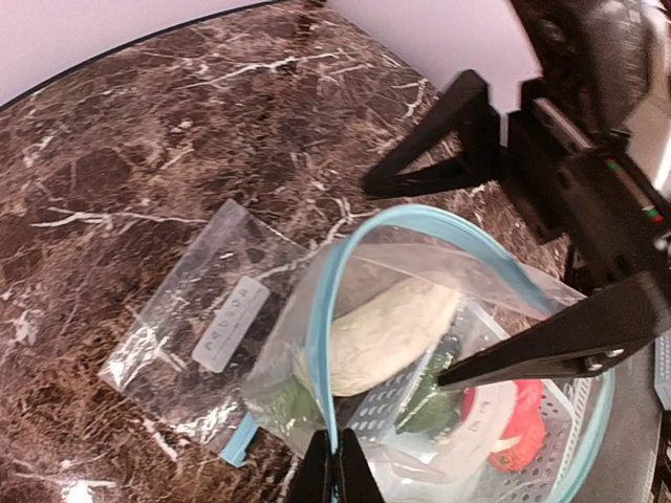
the spot at (41, 410) depth: 19.6 cm
the spot at (41, 410) / the spot at (368, 43) distance: 71.0 cm
the spot at (564, 213) range from camera: 12.3 cm
true distance the spot at (552, 381) to the spot at (244, 42): 57.8 cm
the spot at (368, 43) depth (from camera): 59.0 cm
estimated 3D distance, the spot at (120, 296) to the spot at (322, 205): 22.0 cm
camera range to the spot at (322, 205): 37.9 cm
the spot at (552, 381) distance from viewpoint: 29.1 cm
